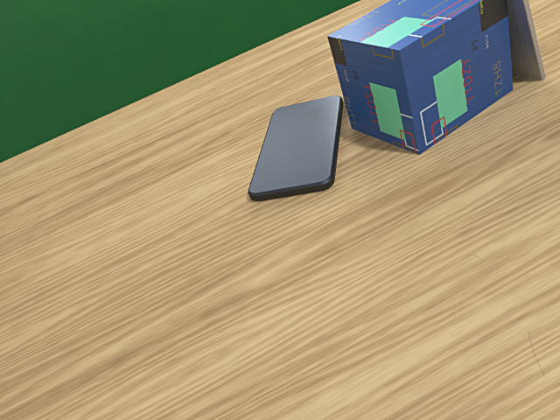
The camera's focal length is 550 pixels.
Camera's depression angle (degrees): 34
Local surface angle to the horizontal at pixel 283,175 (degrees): 0
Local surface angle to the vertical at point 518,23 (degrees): 13
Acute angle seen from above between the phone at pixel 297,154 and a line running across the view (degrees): 81
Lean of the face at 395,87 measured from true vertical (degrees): 0
